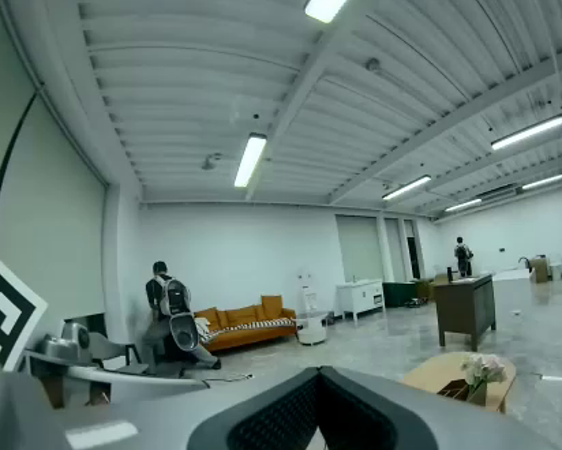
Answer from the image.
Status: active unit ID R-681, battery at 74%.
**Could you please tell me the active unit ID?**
The active unit ID is R-681.

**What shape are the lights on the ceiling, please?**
Long, thin rectangles.

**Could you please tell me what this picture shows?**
It shows a wide-angle view of a large, sparsely furnished indoor space with two people, an orange sofa, some tables and cabinets, and part of a dark gripper in the foreground.

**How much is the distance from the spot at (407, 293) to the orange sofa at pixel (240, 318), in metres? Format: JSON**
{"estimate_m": 3.54}

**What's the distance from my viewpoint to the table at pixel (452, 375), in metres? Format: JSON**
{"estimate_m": 0.58}

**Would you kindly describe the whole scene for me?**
This is a spacious room with pale walls, a ridged ceiling with bright strip lights, and a shiny grey floor. An orange sofa stands by the back wall near a person wearing a backpack, and another person is farther away on the right. Dark gripper parts fill the bottom of the view, with a low wooden table holding flowers nearby.

